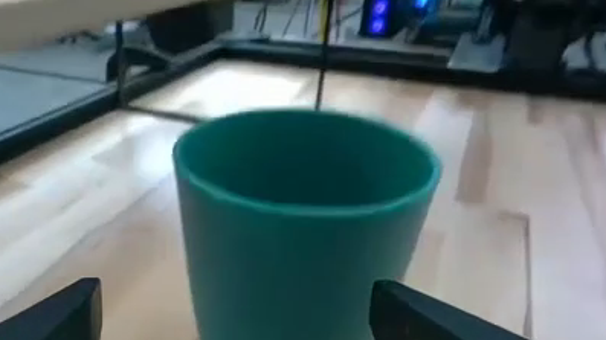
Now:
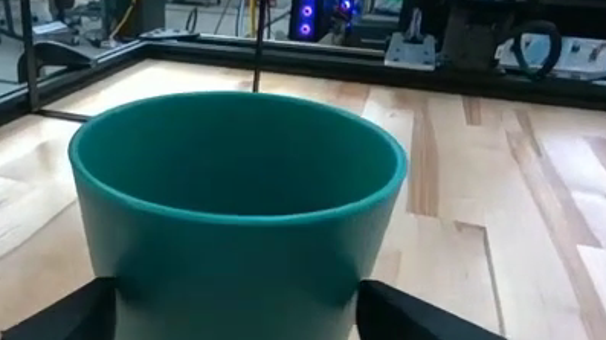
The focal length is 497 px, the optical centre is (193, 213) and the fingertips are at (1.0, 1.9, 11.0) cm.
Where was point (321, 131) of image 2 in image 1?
[368, 143]
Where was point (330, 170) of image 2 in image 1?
[374, 173]
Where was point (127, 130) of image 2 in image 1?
[213, 139]
